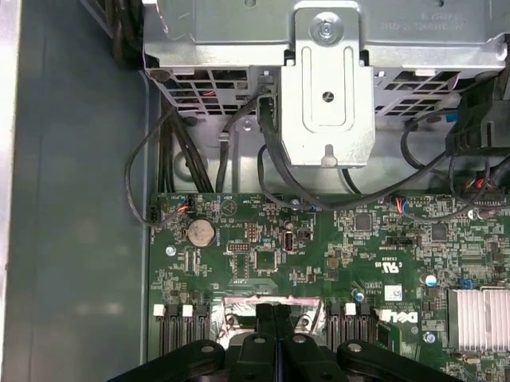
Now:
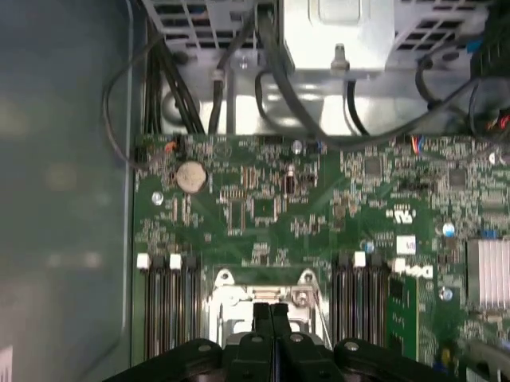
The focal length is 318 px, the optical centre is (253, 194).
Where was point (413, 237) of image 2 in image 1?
[399, 286]
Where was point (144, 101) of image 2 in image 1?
[158, 160]
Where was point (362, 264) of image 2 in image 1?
[353, 313]
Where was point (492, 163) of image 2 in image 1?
[471, 219]
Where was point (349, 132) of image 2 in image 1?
[342, 188]
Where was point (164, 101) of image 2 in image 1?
[176, 159]
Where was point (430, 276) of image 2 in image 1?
[415, 321]
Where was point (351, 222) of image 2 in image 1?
[344, 272]
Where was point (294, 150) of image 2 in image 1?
[292, 208]
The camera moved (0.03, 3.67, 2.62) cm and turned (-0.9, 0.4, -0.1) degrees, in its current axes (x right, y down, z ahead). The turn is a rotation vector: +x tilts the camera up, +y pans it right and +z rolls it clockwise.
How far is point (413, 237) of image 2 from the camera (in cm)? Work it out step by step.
Match in image 1: (399, 286)
Lens distortion: small
With the camera's turn undone = (399, 286) rotated by (0.9, -0.4, 0.1) degrees = (396, 281)
Disparity in y = 281 - 237 = 44 px
Pixels from centre = 281 - 194 = 87 px
Depth = (focal length · move down - pixels from centre · move ahead) / disparity = (318 · 3.67 - 87 · 2.62) / 44 = (1167.06 - 227.94) / 44 = 939.12 / 44 = 21.3 cm
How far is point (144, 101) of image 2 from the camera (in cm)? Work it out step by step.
Match in image 1: (158, 160)
Lens distortion: small
With the camera's turn undone = (158, 160) rotated by (0.9, -0.4, 0.1) degrees = (155, 155)
Disparity in y = 155 - 101 = 54 px
Pixels from centre = 155 - 194 = -39 px
Depth = (focal length · move down - pixels from centre · move ahead) / disparity = (318 · 3.67 - (-39) · 2.62) / 54 = (1167.06 - (-102.18)) / 54 = 1269.24 / 54 = 23.5 cm
